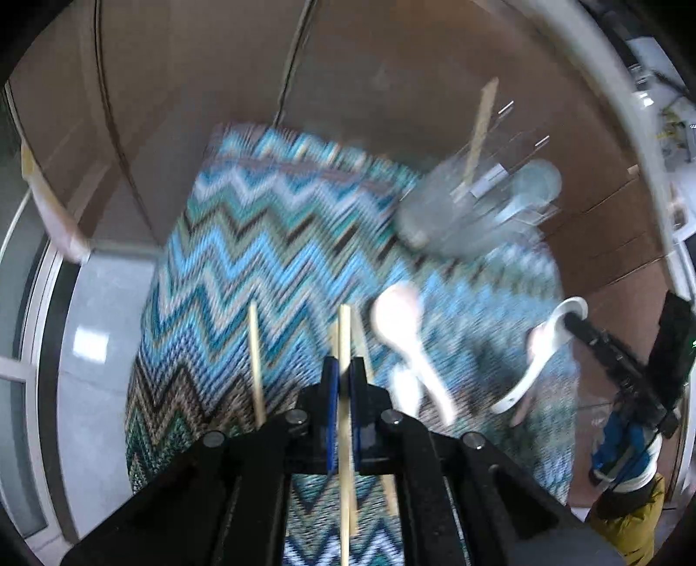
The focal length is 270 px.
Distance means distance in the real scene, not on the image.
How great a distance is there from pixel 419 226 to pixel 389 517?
0.990ft

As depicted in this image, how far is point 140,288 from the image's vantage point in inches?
22.83

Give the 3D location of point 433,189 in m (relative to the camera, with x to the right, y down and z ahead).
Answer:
(0.088, -0.102, 0.241)

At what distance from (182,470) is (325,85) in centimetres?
34.8

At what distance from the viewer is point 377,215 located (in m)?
0.292

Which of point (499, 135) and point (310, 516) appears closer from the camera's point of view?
point (310, 516)

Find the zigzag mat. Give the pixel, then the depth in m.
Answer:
[244, 243], 0.224 m

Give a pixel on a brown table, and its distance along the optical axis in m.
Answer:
(217, 87), 0.225 m

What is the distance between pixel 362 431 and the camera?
0.080 meters

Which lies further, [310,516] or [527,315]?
[527,315]

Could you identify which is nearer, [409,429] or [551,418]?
[409,429]

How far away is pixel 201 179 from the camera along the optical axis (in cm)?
23.3

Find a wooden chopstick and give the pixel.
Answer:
[345,330]

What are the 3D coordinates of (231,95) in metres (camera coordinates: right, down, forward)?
(-0.139, -0.243, 0.240)

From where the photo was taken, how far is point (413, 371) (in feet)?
0.781

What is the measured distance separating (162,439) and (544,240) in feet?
2.497

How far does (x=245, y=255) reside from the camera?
0.220 meters

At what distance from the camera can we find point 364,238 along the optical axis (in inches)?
10.76

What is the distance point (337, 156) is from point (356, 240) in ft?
0.420

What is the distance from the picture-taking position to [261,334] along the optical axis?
203mm
